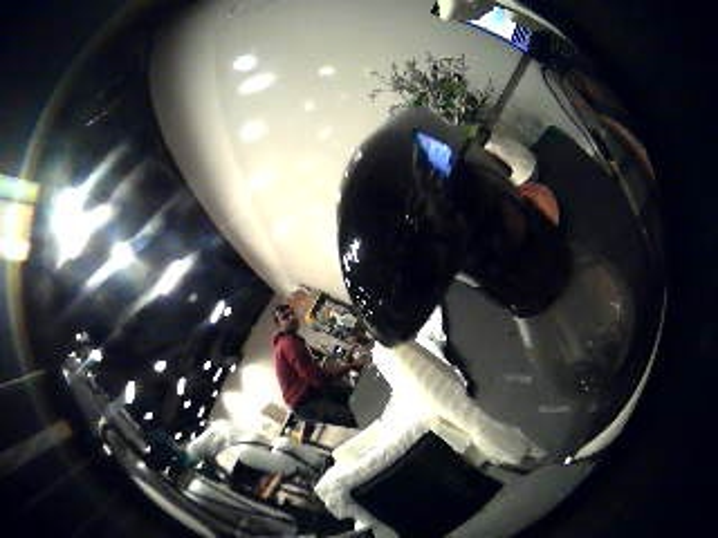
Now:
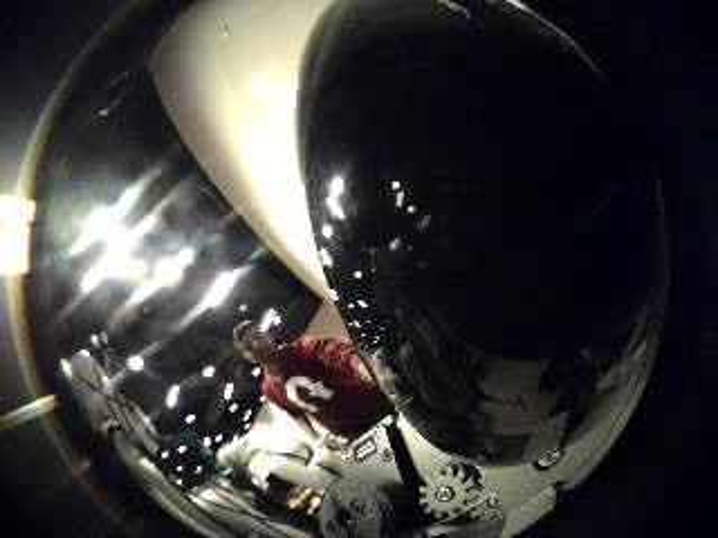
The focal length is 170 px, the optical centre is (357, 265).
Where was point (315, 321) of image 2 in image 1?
[266, 315]
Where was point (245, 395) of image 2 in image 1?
[198, 391]
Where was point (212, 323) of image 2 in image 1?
[162, 314]
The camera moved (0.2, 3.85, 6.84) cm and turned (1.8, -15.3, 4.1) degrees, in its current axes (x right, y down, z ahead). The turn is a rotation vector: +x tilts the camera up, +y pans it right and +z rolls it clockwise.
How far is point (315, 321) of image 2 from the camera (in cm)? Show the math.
In image 1: (266, 315)
Lens distortion: too large to triangulate
Estimated depth ≈ 556.8 cm
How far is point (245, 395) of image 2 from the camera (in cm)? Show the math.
In image 1: (198, 391)
Lens distortion: too large to triangulate
Estimated depth ≈ 370.4 cm
